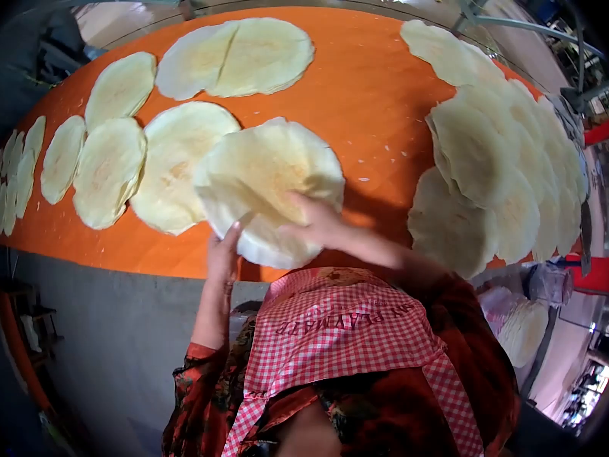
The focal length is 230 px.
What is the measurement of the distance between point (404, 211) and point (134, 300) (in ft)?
5.934

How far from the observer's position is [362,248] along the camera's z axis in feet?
1.257

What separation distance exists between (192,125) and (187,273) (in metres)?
0.410

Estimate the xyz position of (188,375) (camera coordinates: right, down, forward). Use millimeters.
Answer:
(-197, 253, 307)

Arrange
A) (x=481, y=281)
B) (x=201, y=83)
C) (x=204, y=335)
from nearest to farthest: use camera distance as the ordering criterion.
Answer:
(x=204, y=335) → (x=201, y=83) → (x=481, y=281)

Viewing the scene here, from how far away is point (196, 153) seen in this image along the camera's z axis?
1.814 ft

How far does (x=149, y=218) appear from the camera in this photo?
0.535m

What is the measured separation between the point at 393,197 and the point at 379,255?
0.283 m

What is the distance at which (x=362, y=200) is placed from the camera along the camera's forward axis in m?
0.594

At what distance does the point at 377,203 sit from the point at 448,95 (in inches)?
21.76

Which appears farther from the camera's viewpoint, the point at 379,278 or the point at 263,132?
the point at 263,132

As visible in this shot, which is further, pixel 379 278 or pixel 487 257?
pixel 487 257

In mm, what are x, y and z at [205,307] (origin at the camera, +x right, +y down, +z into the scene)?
(-182, 146, 385)

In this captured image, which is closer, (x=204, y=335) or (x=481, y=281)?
(x=204, y=335)

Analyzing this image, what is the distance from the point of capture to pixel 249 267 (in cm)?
55.9

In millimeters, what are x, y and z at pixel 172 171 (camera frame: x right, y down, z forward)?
(-357, -157, 552)

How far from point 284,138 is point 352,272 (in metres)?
0.378

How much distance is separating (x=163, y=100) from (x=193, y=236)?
458mm

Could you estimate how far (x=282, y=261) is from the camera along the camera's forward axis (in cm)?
47.4

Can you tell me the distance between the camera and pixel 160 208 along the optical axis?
54.2 centimetres

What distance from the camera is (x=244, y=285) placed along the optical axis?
4.328 ft

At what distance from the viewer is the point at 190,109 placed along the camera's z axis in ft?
1.830

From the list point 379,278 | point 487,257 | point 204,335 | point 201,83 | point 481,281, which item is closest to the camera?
point 204,335
